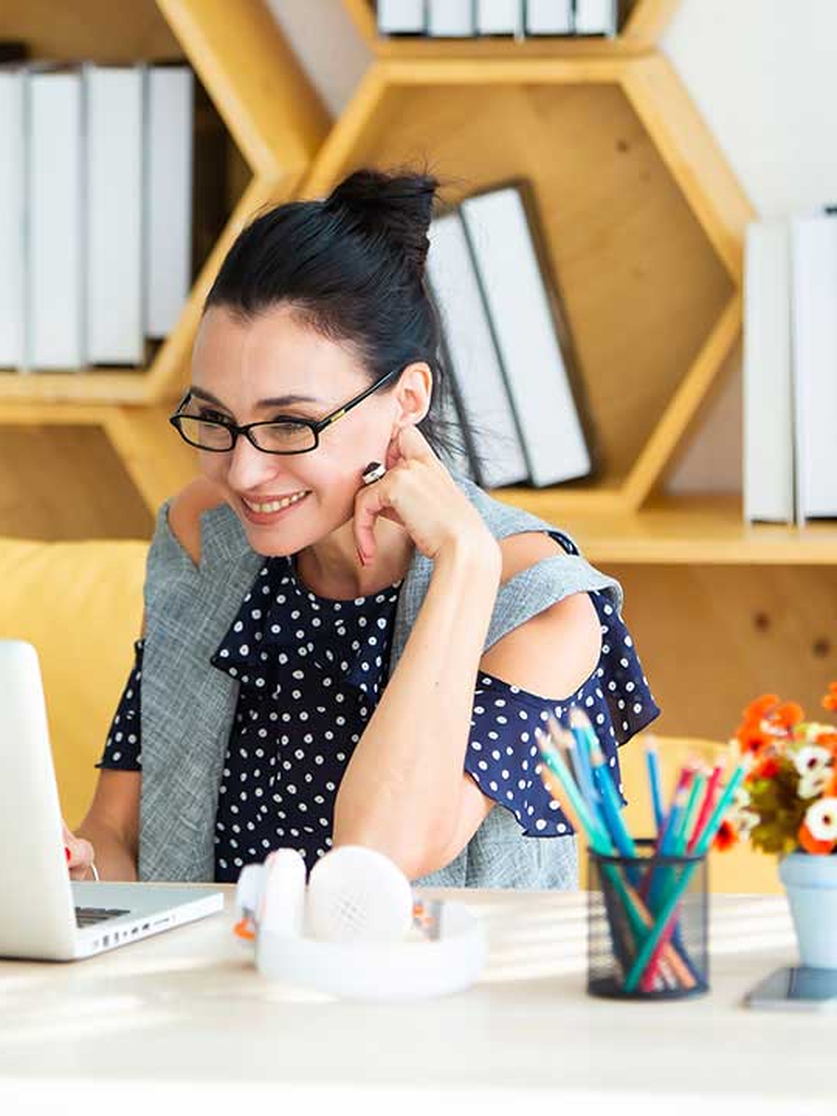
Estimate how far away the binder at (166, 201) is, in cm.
489.2
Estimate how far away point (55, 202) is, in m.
4.88
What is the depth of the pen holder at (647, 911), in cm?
349.8
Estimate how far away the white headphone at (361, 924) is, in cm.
355.2
